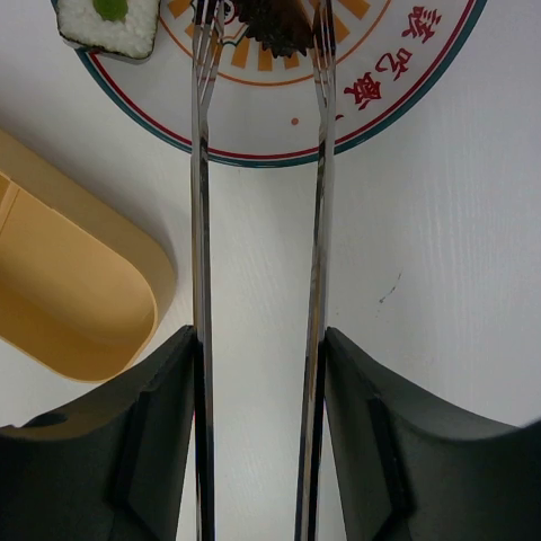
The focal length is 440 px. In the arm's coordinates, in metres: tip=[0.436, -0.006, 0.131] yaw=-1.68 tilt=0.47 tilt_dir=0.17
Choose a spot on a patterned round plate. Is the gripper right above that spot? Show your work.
Patterned round plate: pixel (396, 44)
Going straight down, the gripper lands at: (289, 225)
Gap right in the picture ≈ 0.048 m
Gap up in the picture ≈ 0.094 m
Picture right, in the arm's axes = (cos(yaw), sin(yaw)) = (cos(-1.68), sin(-1.68)) = (-0.109, -0.994)
Picture up, in the arm's axes = (-sin(yaw), cos(yaw)) = (0.994, -0.109)
Move = gap right · picture right + gap up · picture up = 0.048 · (-0.109, -0.994) + 0.094 · (0.994, -0.109) = (0.088, -0.058) m
Target = tip + move = (0.436, -0.006) + (0.088, -0.058) = (0.524, -0.064) m
Length of the move = √(0.088² + (-0.058)²) = 0.105 m
Lined up (within 0.02 m)? 0.105 ≥ 0.02, so no
